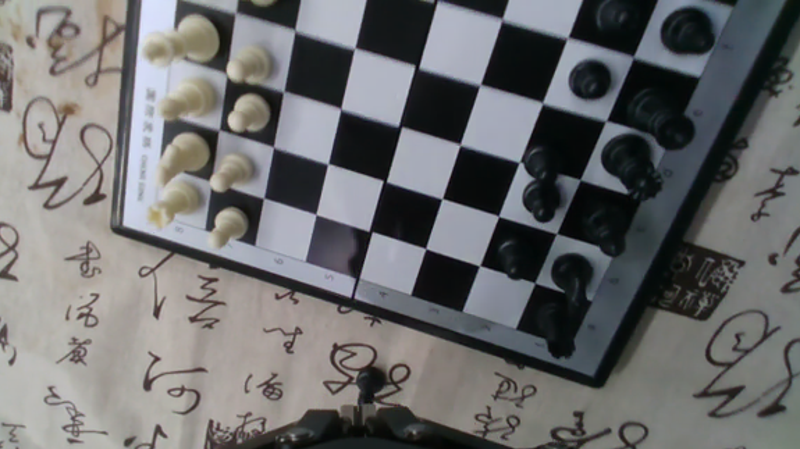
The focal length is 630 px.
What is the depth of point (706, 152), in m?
0.216
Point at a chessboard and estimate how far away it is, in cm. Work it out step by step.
Position in the image: (434, 159)
Opposite edges: (116, 193), (703, 193)
Span in the image = 703 − 116 = 587 px
Real span ≈ 22.8 cm
Distance from the camera = focal length × real span / span in the image = 630 × 22.8 / 587 = 24.5 cm
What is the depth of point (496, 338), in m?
0.261
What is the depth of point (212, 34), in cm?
22.6
